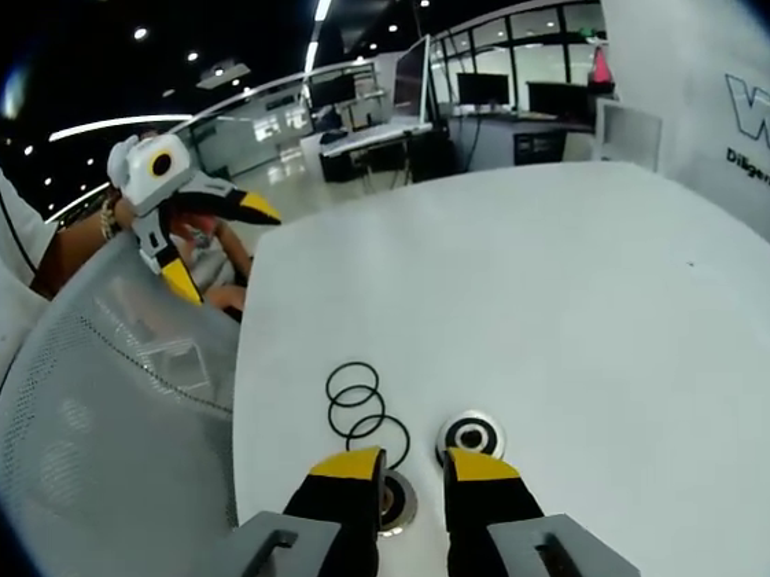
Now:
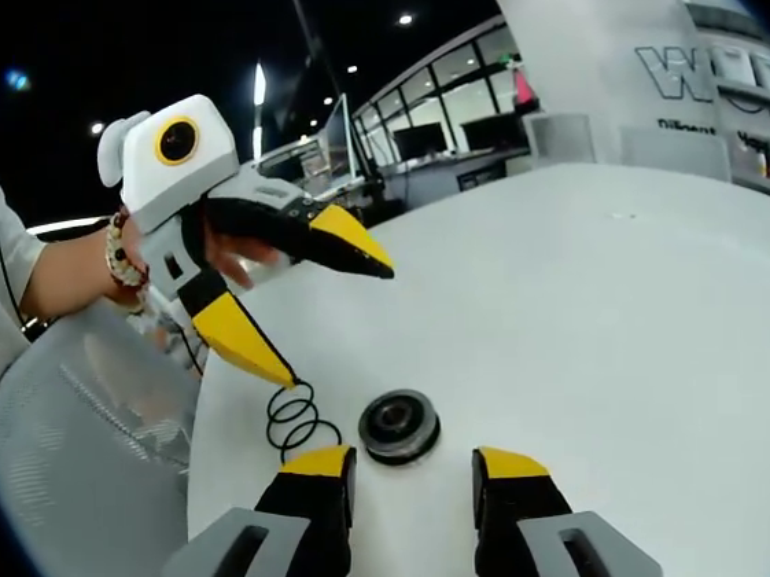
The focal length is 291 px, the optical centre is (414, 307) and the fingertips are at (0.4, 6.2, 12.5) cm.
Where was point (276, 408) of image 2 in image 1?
[338, 390]
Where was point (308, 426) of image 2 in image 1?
[374, 419]
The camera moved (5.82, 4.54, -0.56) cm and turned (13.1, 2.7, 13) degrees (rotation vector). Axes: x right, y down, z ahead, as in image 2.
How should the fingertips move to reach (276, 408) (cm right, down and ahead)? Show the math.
Same point in image 1: (338, 390)
Lens distortion: too large to triangulate
Depth ≈ 19.9 cm
Right of the camera ≈ -10.7 cm
Down from the camera ≈ 7.9 cm
Offset = (right, down, depth) - fingertips = (-10.7, 7.9, 19.9) - (0.4, 6.2, 12.5) = (-11.1, 1.7, 7.4) cm
Between the fingers? no
